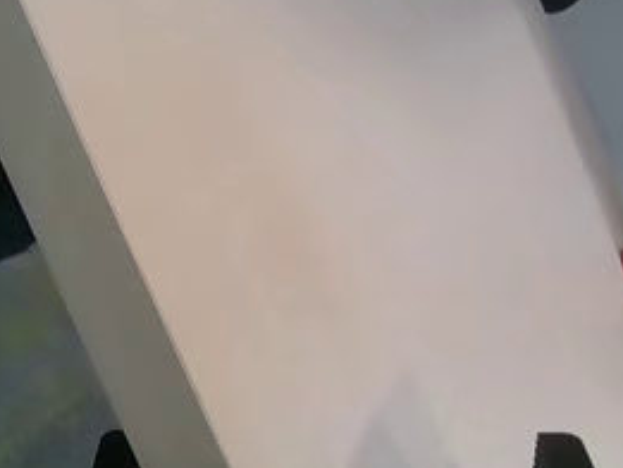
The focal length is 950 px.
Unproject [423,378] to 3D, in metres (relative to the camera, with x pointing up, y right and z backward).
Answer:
(-0.032, 0.025, -0.211)

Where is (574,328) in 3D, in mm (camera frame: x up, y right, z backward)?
(-32, 90, -328)

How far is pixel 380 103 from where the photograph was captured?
0.24m

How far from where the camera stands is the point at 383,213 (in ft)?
0.73

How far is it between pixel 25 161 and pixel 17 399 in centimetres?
105.2

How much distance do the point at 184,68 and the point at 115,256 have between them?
4.3 cm

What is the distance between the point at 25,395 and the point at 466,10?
0.94 meters

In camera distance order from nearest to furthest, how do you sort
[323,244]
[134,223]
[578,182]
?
1. [134,223]
2. [323,244]
3. [578,182]

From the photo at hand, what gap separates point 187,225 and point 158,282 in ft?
0.05

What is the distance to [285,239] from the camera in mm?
181

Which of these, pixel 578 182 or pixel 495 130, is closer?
pixel 495 130

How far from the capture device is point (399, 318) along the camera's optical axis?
211 millimetres

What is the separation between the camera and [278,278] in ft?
0.57

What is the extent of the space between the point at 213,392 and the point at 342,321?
1.86 inches

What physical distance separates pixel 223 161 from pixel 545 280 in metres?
0.18

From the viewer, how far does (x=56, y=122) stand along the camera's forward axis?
14.0 cm

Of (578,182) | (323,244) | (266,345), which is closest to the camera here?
(266,345)

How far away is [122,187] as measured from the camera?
144 mm

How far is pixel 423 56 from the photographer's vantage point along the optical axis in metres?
0.28

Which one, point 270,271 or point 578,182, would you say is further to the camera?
point 578,182

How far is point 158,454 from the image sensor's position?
15.0 centimetres

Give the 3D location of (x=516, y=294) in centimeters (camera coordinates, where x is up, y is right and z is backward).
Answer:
(-1.8, 6.2, -28.7)
